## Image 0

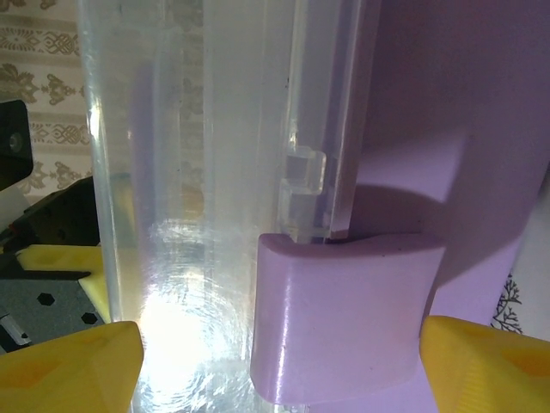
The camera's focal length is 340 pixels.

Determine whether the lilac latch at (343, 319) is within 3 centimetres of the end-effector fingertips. yes
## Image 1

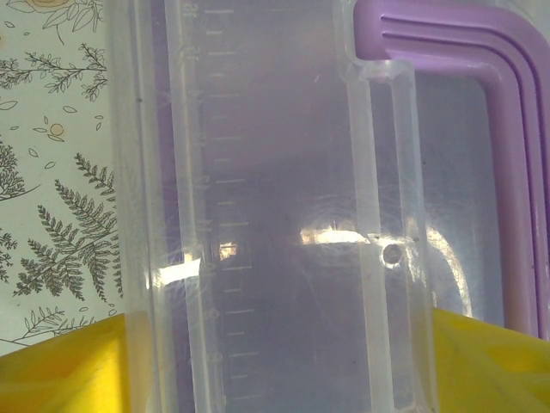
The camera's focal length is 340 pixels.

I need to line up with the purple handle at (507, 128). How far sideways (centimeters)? Best guess: 13.9 centimetres to the right.
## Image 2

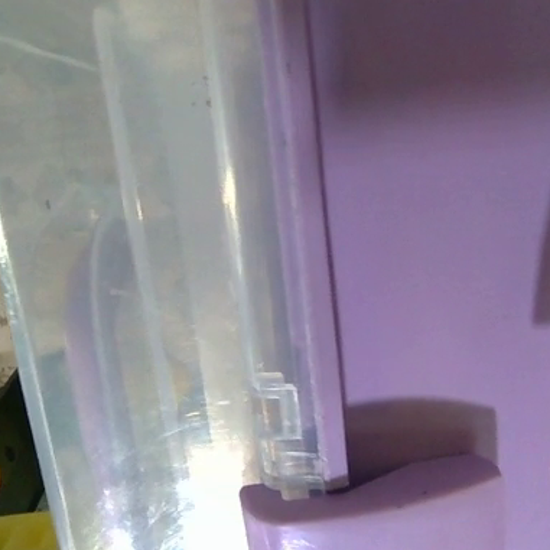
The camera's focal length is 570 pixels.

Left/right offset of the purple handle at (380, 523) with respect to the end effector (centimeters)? Maybe 1.7 centimetres to the right.
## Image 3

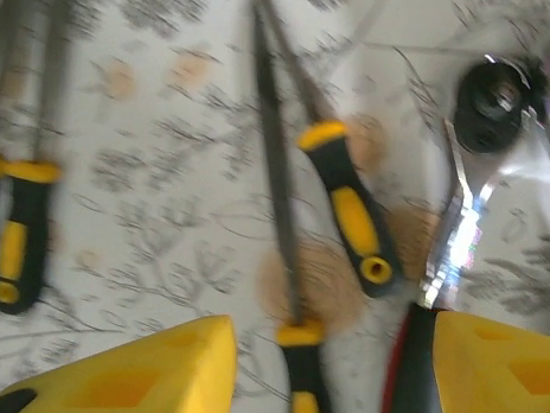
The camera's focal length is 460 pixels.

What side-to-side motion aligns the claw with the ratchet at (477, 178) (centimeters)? Roughly 4.4 centimetres to the right.
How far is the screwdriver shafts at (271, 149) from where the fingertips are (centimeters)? About 8.5 centimetres from the screwdriver shafts at (271, 149).
